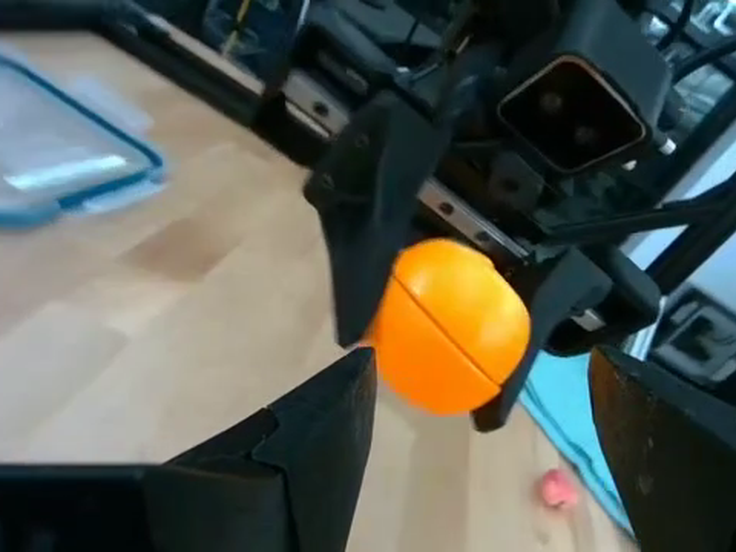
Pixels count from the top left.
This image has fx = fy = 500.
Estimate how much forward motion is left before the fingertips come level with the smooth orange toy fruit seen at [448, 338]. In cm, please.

Around 3.5 centimeters to go.

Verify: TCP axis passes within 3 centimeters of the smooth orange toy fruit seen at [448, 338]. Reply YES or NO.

YES

